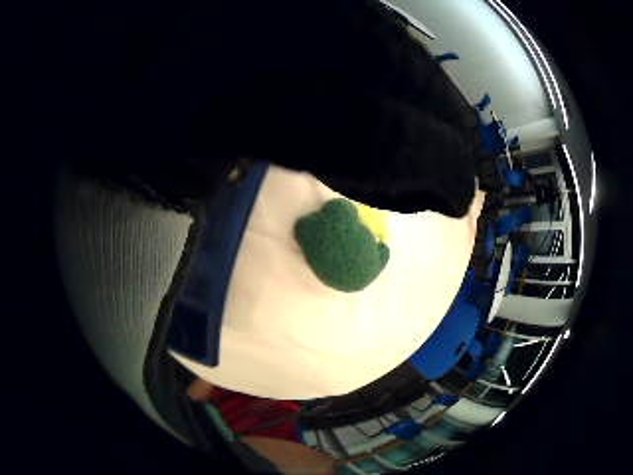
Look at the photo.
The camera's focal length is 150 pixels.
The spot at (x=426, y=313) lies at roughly 14.3 inches from the camera.
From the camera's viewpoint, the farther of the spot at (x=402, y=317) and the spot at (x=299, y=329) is the spot at (x=402, y=317).
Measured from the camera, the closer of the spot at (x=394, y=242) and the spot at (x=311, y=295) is the spot at (x=311, y=295).
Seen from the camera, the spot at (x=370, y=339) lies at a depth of 11.8 inches.
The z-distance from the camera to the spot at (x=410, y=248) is 12.9 inches.
